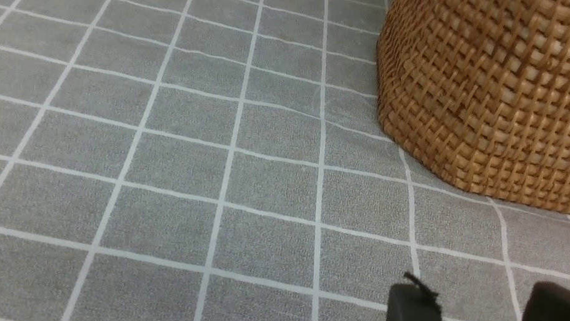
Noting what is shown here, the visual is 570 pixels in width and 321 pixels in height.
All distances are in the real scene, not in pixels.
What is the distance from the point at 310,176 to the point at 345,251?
0.156 ft

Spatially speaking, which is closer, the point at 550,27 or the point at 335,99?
the point at 550,27

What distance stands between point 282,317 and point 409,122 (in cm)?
14.4

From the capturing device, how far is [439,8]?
0.970 ft

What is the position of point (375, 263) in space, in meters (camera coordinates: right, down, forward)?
(0.042, 0.048, 0.263)

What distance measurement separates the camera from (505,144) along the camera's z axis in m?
0.292

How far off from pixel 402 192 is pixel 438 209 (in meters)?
0.020

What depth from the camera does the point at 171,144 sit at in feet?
0.937

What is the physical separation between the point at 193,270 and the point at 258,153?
0.271 feet

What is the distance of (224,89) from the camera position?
32.8 cm

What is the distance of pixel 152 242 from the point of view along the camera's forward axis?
9.46 inches

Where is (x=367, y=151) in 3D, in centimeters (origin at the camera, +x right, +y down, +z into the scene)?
(4.6, -0.5, 32.0)

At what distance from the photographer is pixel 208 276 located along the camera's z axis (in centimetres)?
23.5

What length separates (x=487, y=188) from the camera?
0.311 metres

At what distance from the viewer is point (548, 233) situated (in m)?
0.307

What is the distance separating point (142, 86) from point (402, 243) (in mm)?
163

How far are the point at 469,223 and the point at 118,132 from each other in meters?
0.186

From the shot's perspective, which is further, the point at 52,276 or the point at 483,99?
the point at 483,99

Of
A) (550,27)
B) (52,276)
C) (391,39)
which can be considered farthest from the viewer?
(391,39)

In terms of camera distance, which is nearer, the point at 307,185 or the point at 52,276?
the point at 52,276

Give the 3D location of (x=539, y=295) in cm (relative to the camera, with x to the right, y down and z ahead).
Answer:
(5.0, 2.7, 11.3)

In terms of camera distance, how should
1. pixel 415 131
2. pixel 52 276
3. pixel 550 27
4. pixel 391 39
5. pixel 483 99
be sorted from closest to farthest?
pixel 52 276, pixel 550 27, pixel 483 99, pixel 415 131, pixel 391 39

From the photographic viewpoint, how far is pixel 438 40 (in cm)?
29.8
